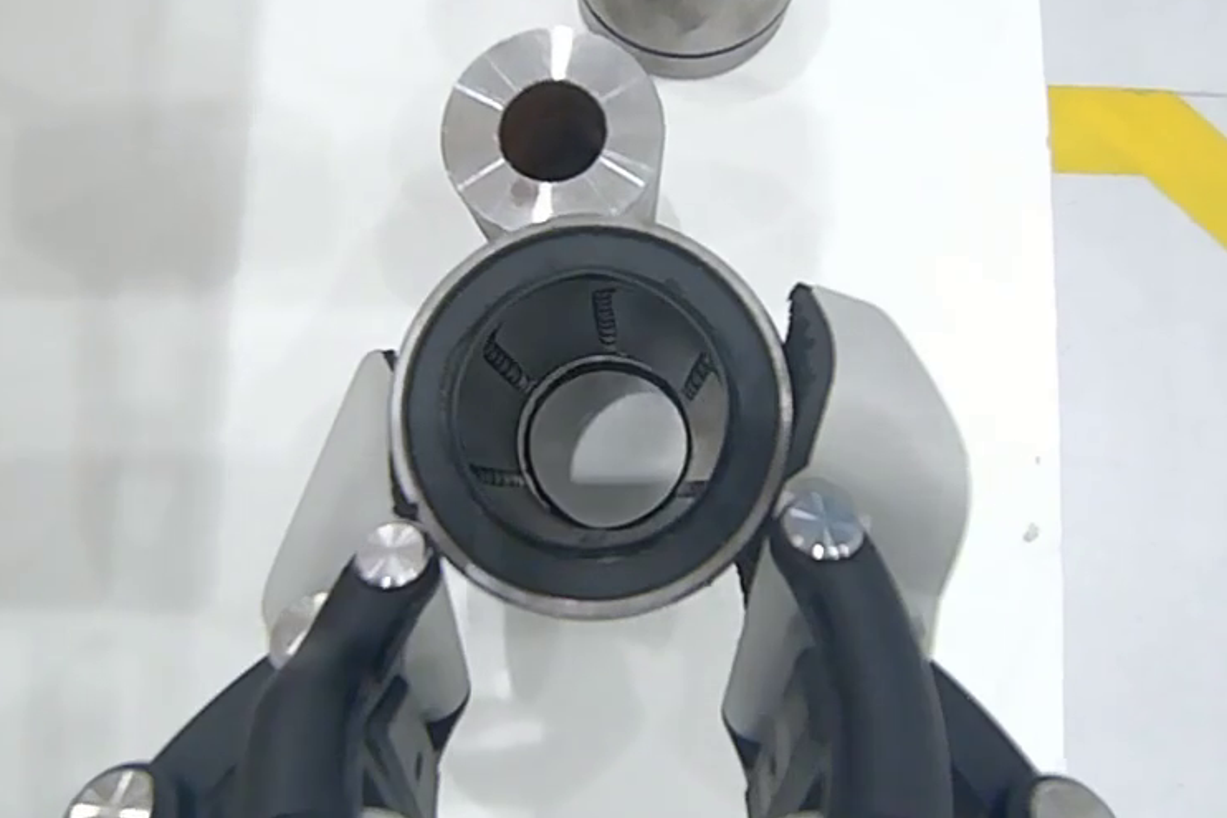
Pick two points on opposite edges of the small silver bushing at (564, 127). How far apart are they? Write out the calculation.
Real size ~ 3.7 cm
Edges: (442, 141), (662, 117)
Size in pixels = sqrt((662 - 442)**2 + (141 - 117)**2) = 221 px
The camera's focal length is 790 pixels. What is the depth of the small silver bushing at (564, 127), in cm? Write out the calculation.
Distance = focal length * real size / size in pixels = 790 * 3.7 / 221 = 13.2 cm
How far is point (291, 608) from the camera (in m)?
0.09
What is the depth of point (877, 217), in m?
0.18
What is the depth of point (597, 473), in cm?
15.3
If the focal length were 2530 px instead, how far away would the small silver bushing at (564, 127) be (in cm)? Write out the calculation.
Distance = focal length * real size / size in pixels = 2530 * 3.7 / 221 = 42.4 cm
